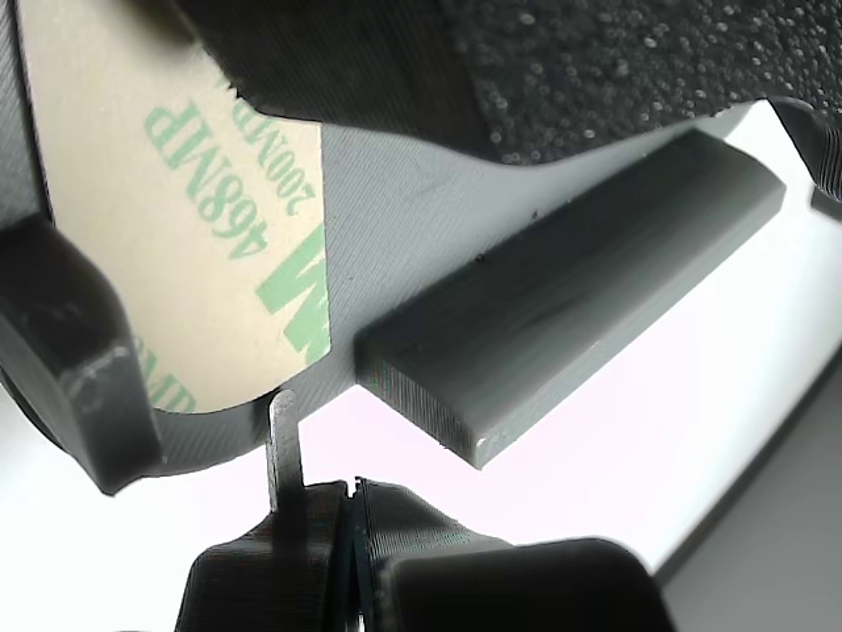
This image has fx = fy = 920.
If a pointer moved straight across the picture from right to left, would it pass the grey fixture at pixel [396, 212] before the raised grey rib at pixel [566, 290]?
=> no
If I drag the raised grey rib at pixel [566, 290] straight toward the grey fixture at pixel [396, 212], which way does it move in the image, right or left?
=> left
